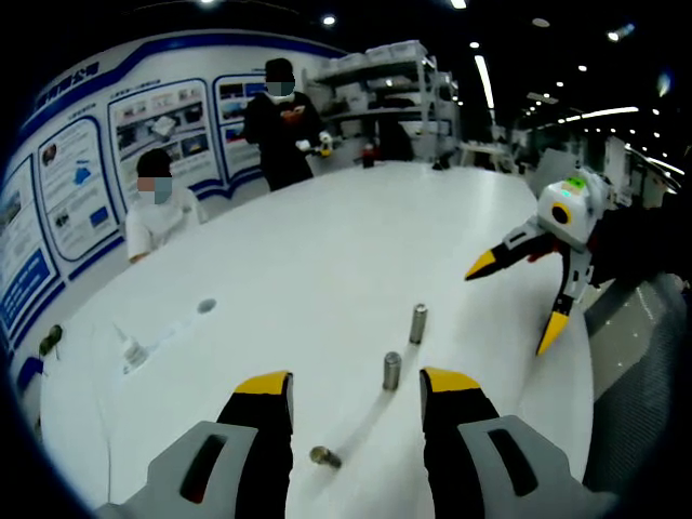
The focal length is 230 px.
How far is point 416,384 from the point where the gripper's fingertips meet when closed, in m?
0.14

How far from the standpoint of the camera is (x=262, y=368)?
0.25m

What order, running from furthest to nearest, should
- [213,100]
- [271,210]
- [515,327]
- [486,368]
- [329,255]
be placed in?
[213,100]
[271,210]
[329,255]
[515,327]
[486,368]

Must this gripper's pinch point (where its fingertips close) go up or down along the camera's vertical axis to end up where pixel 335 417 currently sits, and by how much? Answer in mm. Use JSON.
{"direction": "down", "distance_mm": 93}

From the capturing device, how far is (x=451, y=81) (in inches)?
88.10

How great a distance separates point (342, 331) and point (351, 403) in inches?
4.11

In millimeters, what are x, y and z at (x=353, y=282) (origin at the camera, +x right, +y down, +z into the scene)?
(3, 30, 380)

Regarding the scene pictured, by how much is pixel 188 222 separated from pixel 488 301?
1.33m

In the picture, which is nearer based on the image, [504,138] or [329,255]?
[329,255]

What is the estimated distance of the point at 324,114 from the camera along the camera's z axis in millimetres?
2297

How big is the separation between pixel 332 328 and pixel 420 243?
0.913 feet

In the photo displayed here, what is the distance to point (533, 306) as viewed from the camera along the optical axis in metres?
0.27

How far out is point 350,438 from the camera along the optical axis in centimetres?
17.1

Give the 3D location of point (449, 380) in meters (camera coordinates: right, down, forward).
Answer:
(0.043, 0.051, 0.086)

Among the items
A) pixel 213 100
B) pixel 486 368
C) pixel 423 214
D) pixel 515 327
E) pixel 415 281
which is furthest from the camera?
pixel 213 100

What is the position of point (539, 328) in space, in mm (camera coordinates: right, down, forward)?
(269, 91, 238)

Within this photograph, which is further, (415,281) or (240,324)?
(415,281)

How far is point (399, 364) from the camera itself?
185 millimetres

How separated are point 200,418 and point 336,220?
565 mm

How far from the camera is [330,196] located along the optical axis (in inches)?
34.02

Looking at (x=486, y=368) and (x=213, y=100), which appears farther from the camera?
(x=213, y=100)

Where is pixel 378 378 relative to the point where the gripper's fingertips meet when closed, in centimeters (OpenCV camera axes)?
(2.7, 6.6, 11.1)

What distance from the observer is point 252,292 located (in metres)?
0.38

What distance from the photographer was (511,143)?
3236 mm

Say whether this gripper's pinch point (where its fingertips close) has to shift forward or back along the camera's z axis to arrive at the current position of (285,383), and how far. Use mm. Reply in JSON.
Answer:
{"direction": "back", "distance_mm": 30}

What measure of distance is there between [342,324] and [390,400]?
0.13m

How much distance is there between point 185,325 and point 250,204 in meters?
0.74
